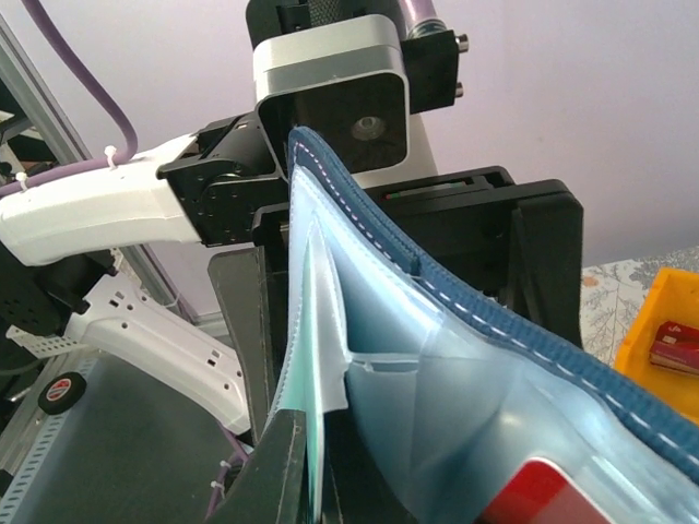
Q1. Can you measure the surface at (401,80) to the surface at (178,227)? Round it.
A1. The actual distance between the surface at (401,80) and the surface at (178,227) is close to 0.21 m.

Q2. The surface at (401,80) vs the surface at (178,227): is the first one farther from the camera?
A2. No.

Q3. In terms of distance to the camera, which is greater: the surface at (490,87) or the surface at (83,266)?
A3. Depth comparison of the surface at (490,87) and the surface at (83,266): the farther is the surface at (490,87).

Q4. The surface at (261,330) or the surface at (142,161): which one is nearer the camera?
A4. Of the surface at (261,330) and the surface at (142,161), the camera is closer to the surface at (261,330).

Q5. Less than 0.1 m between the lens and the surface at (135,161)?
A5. No.

